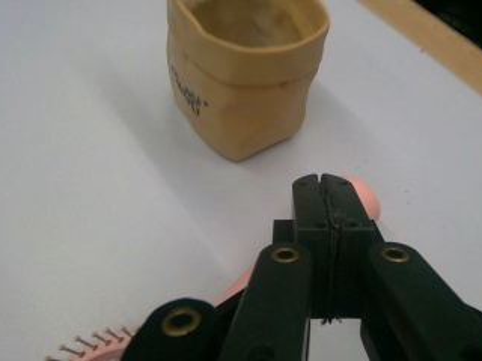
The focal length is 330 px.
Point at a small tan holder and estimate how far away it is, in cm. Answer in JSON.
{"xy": [258, 78], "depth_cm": 14.0}
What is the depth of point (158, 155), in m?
0.184
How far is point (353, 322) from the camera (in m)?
0.151
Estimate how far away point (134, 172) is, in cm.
17.6
